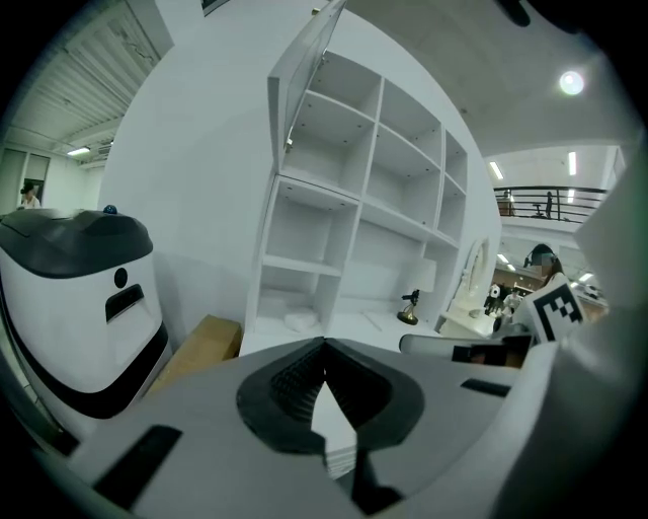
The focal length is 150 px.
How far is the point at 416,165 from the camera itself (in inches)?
24.03

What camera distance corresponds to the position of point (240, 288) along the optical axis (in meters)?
0.655

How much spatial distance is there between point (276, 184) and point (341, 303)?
643mm

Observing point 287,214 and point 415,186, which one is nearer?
point 287,214

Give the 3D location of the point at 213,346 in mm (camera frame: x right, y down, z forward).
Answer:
(-386, 297, 426)

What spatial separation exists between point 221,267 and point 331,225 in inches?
21.13

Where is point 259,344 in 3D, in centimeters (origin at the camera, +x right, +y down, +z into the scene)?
(-19.4, 25.3, 41.4)

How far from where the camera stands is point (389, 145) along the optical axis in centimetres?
53.5

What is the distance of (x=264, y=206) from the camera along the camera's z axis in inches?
15.41

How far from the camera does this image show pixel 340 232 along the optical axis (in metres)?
0.572

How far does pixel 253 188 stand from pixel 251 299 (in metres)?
0.476

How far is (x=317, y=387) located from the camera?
95mm

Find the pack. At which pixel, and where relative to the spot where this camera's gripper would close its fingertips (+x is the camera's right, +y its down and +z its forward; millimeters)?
[301, 320], offset (-89, 163, 420)

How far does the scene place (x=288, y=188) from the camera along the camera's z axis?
447 mm

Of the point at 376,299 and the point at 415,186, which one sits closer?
the point at 415,186

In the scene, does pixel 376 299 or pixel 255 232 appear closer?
pixel 255 232

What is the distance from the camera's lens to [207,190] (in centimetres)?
54.3

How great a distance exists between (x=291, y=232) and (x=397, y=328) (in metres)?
0.716
